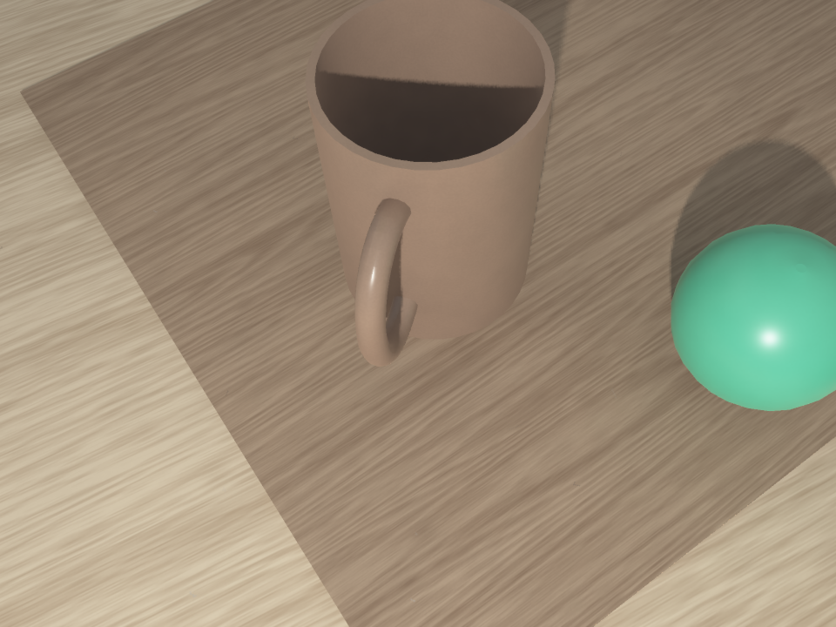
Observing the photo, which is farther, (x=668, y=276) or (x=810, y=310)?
(x=668, y=276)

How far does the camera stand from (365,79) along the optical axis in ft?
0.998

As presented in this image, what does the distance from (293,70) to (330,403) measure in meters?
0.181

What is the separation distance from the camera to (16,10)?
446mm

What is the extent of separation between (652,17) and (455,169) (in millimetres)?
234

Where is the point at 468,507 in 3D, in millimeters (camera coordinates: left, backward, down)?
(-19, -305, 71)

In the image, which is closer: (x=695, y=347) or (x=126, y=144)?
(x=695, y=347)

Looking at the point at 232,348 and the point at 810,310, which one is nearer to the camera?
the point at 810,310

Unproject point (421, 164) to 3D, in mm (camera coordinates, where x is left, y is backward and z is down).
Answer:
(-1, -246, -44)

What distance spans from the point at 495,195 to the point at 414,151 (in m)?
0.096

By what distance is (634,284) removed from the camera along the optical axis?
34.9 cm

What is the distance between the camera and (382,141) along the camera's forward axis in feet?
1.109

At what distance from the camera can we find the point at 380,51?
0.978 ft

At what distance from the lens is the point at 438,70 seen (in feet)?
1.025

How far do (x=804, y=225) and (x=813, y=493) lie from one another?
0.119m

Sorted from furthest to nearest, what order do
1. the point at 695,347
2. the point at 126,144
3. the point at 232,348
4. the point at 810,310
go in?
1. the point at 126,144
2. the point at 232,348
3. the point at 695,347
4. the point at 810,310

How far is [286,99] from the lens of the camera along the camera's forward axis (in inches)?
15.96

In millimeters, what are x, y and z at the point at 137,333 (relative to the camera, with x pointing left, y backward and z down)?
(117, -348, 8)

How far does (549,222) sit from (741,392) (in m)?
0.116

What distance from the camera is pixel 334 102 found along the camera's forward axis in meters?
0.294

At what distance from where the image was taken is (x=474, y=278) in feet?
0.994

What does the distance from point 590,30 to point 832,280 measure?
0.205 metres

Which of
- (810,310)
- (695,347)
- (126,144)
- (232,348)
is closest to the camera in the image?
(810,310)
